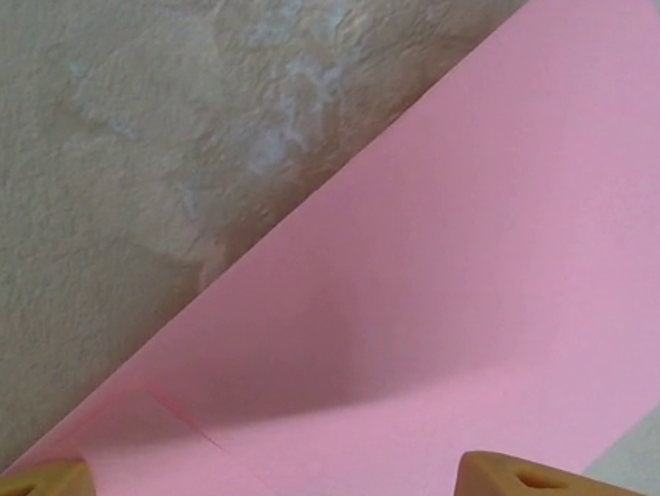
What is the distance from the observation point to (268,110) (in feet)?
0.324

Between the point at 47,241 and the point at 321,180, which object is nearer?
the point at 47,241

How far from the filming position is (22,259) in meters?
0.083

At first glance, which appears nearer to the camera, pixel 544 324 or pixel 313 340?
pixel 313 340

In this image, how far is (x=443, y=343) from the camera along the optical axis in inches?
4.59

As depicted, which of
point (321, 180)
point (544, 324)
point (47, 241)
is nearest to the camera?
point (47, 241)

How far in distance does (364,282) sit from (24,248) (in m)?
0.054

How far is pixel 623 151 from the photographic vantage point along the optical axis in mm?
133

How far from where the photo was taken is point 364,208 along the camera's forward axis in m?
0.103

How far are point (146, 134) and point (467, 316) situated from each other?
6.8 cm

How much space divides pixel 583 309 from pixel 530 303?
1.7 centimetres

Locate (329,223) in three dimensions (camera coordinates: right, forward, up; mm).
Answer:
(0, 101, 4)

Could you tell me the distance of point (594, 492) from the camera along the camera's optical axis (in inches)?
3.10

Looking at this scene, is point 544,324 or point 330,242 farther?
point 544,324

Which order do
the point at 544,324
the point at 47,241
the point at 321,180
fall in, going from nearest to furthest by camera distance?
the point at 47,241, the point at 321,180, the point at 544,324

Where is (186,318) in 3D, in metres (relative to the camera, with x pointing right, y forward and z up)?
(-0.023, 0.095, -0.011)

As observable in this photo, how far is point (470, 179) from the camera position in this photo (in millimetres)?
111

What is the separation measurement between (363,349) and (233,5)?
0.061 metres

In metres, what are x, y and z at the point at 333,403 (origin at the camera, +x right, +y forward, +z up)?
(0.001, 0.107, -0.028)

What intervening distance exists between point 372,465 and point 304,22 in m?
0.081

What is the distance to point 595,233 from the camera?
133 millimetres

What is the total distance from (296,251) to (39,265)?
0.131 feet

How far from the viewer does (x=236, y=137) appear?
9.7 centimetres
